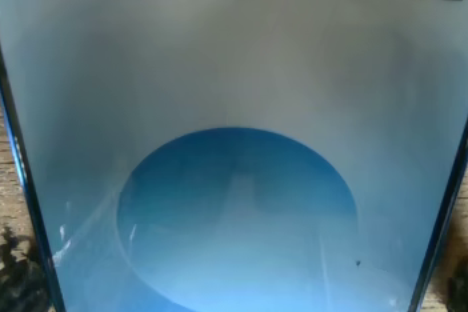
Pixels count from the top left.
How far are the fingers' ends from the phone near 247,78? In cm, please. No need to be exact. Approximately 5 centimetres
